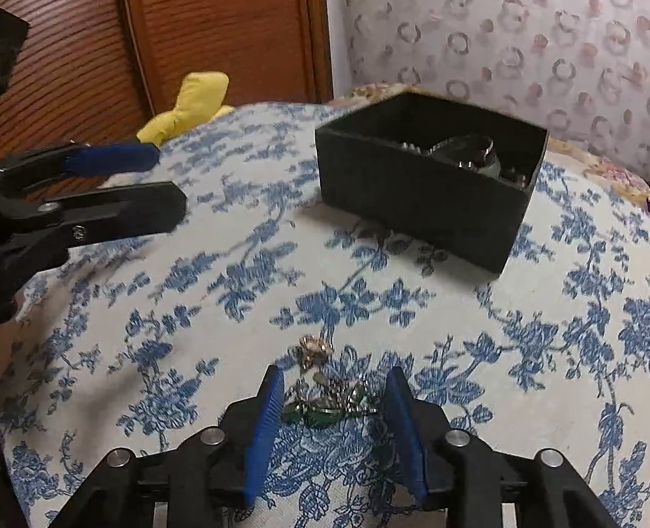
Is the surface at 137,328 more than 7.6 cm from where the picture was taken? yes
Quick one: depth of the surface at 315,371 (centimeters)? approximately 13.5 cm
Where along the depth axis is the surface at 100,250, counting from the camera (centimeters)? approximately 22.4 cm
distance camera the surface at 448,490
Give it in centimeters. approximately 5.6 cm
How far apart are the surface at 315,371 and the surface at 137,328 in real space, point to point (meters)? approximately 0.108 m
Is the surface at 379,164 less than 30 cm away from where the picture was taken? yes
